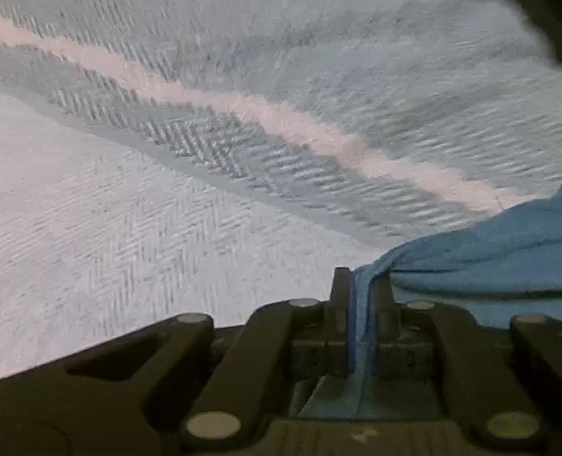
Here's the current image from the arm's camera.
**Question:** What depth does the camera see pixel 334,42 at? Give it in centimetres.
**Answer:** Looks like 37.7 centimetres.

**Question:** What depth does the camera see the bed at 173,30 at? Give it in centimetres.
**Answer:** Looks like 38.9 centimetres.

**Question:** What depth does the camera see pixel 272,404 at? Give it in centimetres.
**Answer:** Looks like 7.8 centimetres.

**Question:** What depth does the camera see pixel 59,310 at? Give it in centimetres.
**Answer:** Looks like 29.0 centimetres.

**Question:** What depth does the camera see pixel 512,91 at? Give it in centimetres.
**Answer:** Looks like 35.4 centimetres.

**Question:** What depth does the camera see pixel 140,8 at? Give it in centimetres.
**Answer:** Looks like 40.5 centimetres.

